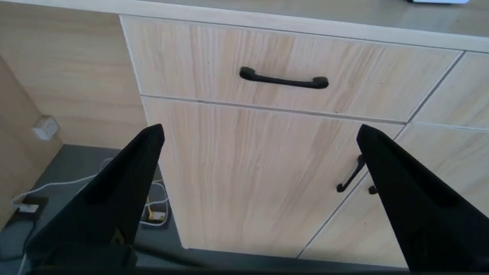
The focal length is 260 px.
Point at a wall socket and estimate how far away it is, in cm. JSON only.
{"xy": [43, 127], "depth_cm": 114.1}
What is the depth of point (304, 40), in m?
0.307
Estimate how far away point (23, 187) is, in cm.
111.8
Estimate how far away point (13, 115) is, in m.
1.026
